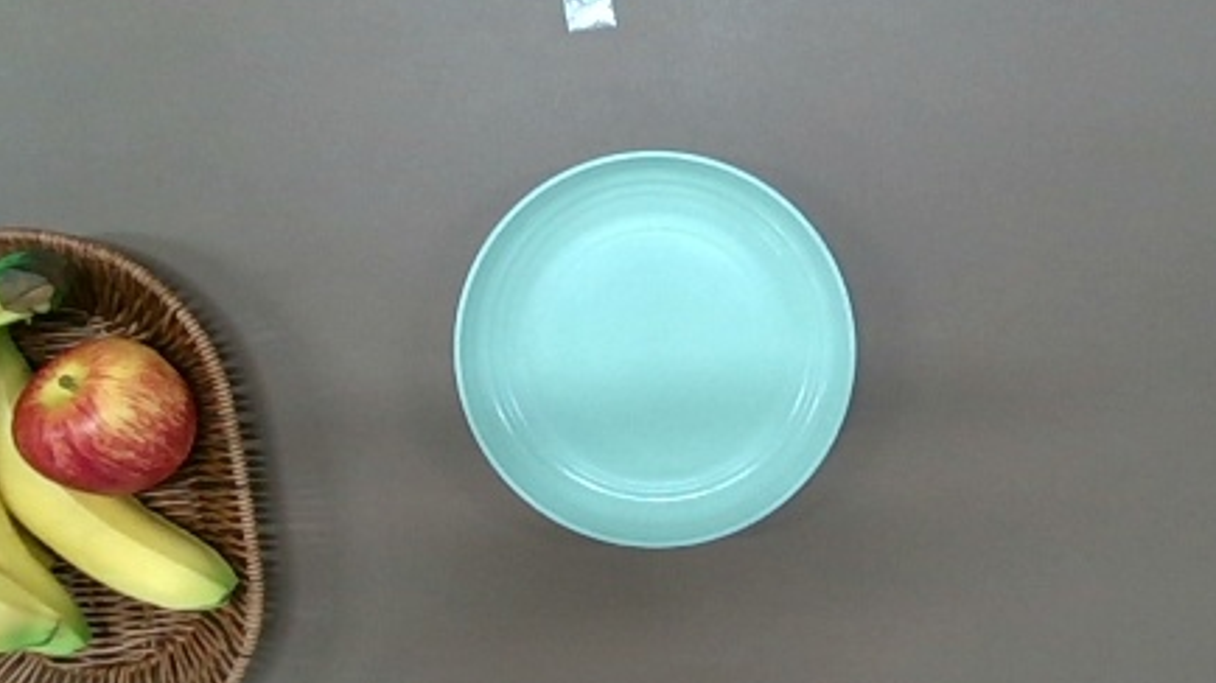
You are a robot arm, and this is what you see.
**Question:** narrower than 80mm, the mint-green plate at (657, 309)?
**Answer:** no

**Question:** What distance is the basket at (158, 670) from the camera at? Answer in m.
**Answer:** Maybe 0.569m.

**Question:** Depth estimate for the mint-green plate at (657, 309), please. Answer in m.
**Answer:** About 0.549m from the camera.

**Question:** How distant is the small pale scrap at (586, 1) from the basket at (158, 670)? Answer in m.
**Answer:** It comes to 0.412m.

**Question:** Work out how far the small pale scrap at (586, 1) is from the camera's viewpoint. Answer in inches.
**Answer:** Close to 21.0in.

